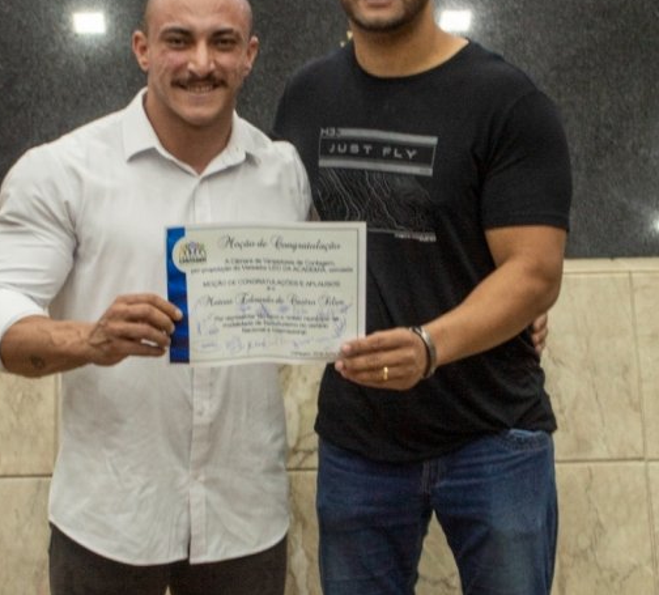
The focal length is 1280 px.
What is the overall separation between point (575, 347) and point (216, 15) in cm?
121

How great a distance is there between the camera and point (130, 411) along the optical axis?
76.8 inches

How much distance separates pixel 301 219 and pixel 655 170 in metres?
1.12

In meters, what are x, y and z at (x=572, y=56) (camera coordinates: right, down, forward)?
(0.54, -0.54, 2.89)

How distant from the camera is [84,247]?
1944 millimetres

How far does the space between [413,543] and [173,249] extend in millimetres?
651

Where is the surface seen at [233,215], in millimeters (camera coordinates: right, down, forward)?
(-148, -127, 1984)

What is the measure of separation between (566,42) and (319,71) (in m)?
0.97

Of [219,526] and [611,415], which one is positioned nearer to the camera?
[219,526]

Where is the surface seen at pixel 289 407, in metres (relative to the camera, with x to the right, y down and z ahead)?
(-0.09, 0.23, 2.74)

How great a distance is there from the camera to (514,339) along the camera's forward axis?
2.05m

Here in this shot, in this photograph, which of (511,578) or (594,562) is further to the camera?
(594,562)

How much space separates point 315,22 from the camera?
2.89 metres

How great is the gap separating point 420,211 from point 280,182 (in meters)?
0.23

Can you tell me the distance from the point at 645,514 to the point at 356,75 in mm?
1233

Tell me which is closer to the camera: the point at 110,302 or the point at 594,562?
the point at 110,302

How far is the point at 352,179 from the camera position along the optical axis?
6.63 ft

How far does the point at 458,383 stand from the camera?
201 cm

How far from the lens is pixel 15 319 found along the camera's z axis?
6.03 feet

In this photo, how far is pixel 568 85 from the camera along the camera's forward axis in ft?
9.46

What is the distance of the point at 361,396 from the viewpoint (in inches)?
80.4
